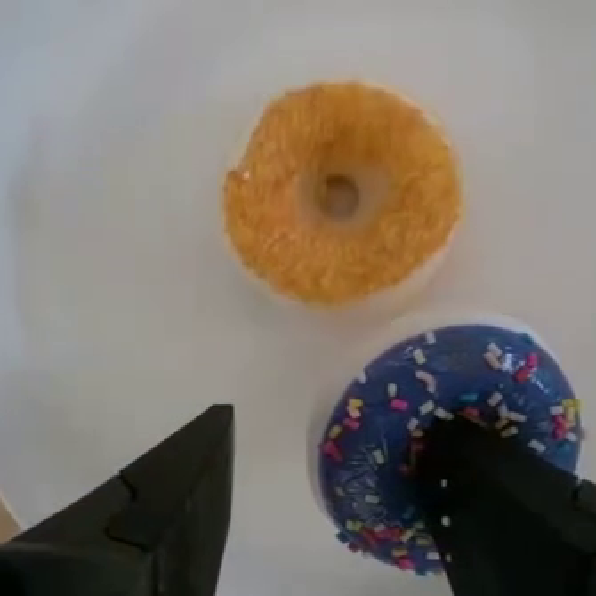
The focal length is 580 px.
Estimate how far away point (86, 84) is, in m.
0.125
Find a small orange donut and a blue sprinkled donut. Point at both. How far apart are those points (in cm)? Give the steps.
Small orange donut: at (342, 185), depth ~ 11.2 cm
Blue sprinkled donut: at (475, 372), depth ~ 9.3 cm
Offset across the image ~ 3.9 cm
Depth offset = 11.2 - 9.3 = 1.9 cm
Straight-line distance = sqrt(offset across the image**2 + depth offset**2) = sqrt(3.9**2 + 1.9**2) = 4.3 cm
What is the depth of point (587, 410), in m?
0.132
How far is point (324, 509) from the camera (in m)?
0.100
